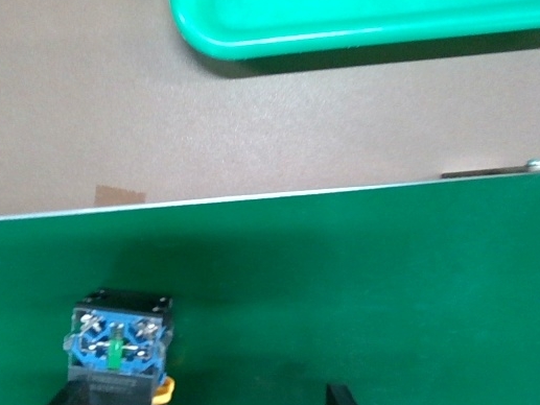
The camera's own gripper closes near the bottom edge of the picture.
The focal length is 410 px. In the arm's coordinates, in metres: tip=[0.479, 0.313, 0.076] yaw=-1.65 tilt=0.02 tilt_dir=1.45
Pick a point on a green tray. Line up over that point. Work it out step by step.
Green tray: at (229, 26)
Where the gripper would land: (213, 380)
Error right in the picture ≈ 0.008 m
Error up in the picture ≈ 0.171 m
Picture right, in the arm's axes = (cos(yaw), sin(yaw)) = (cos(-1.65), sin(-1.65)) = (-0.079, -0.997)
Picture up, in the arm's axes = (-sin(yaw), cos(yaw)) = (0.997, -0.079)
Move = error right · picture right + error up · picture up = 0.008 · (-0.079, -0.997) + 0.171 · (0.997, -0.079) = (0.170, -0.021) m
New position = tip + move = (0.479, 0.313) + (0.170, -0.021) = (0.649, 0.292) m
Length of the move = √(0.170² + (-0.021)²) = 0.171 m
Lined up already (within 0.02 m)? 0.171 ≥ 0.02, so no
